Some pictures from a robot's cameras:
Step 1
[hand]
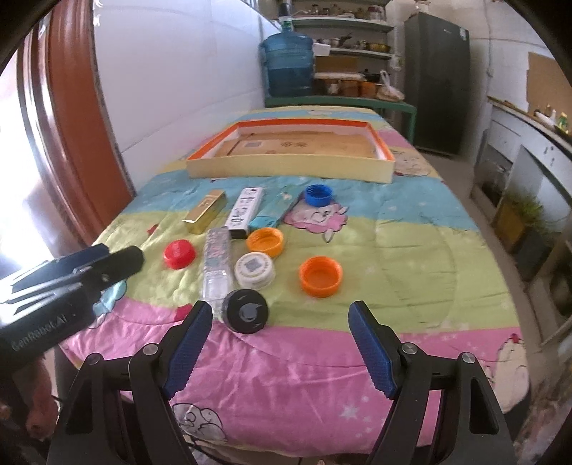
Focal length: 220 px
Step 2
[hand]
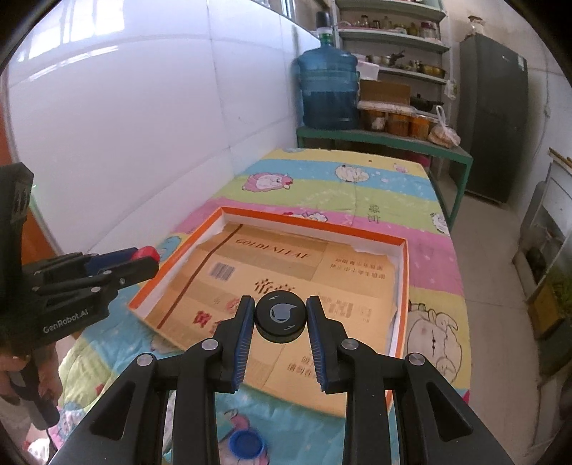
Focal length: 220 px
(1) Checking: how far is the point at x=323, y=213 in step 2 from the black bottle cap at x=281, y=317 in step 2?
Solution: about 29.2 centimetres
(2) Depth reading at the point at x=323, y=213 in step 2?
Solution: about 38.1 centimetres
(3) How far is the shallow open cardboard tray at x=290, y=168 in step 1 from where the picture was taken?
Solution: about 27.6 centimetres
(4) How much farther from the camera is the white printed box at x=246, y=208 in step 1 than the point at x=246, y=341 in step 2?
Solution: 13.6 centimetres
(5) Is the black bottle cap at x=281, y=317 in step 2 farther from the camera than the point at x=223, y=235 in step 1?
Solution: no
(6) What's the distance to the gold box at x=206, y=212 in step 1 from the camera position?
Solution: about 22.3 centimetres
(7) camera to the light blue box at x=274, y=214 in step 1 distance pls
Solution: about 21.5 centimetres
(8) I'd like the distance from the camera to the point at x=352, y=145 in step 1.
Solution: about 35.7 centimetres
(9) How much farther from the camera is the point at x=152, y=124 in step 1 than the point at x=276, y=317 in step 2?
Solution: 21.1 centimetres
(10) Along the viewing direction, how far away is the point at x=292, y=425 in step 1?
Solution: about 9.2 centimetres
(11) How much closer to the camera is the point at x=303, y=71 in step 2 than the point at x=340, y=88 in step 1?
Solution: 19.5 centimetres
